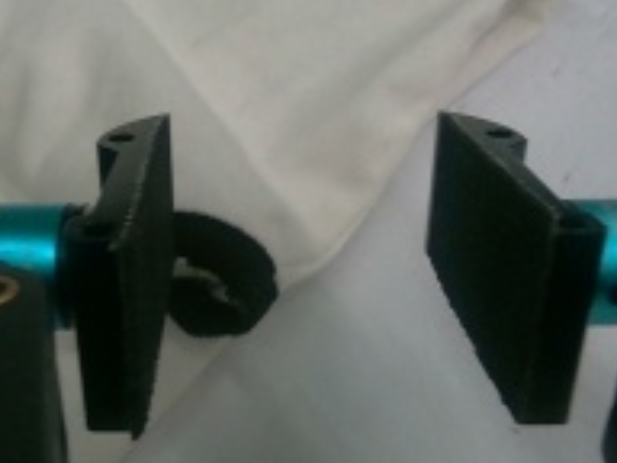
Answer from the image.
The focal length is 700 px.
<question>Estimate the extra distance from the camera to the point at (277, 233) compared with the point at (216, 432).</question>
<answer>approximately 2.1 centimeters</answer>
<question>Estimate the extra distance from the camera to the point at (483, 62) compared with the point at (17, 313).</question>
<answer>approximately 11.4 centimeters</answer>
<question>Find the depth of the point at (171, 94).</question>
<answer>approximately 15.9 centimeters</answer>
